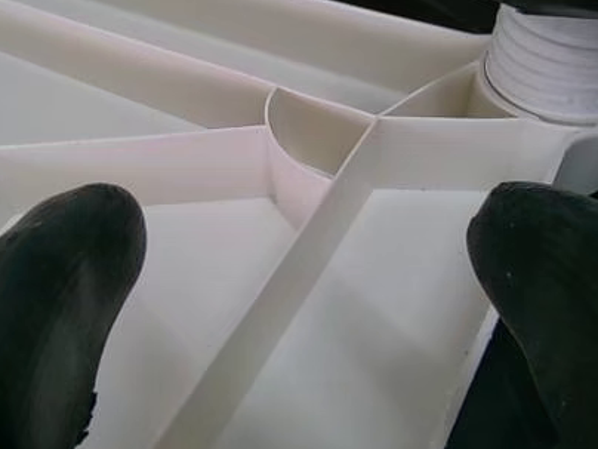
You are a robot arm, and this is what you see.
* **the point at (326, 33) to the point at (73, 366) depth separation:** 7 in.
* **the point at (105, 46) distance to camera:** 9 in.
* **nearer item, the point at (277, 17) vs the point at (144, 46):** The point at (144, 46).
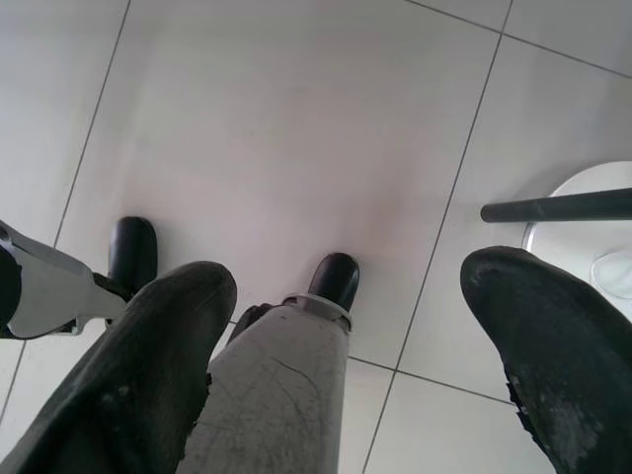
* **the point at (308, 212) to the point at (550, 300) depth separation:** 23 in.
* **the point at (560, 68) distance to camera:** 25 in.
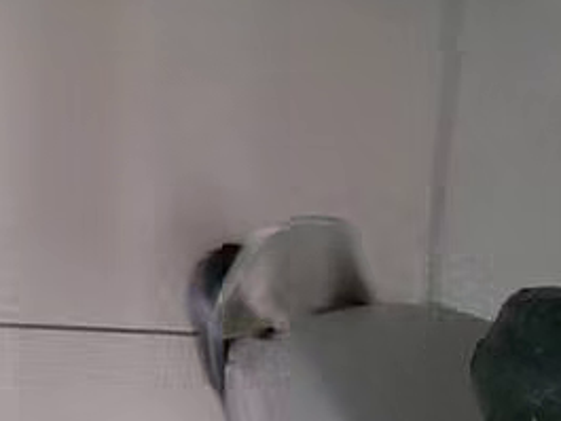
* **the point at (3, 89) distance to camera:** 23 in.
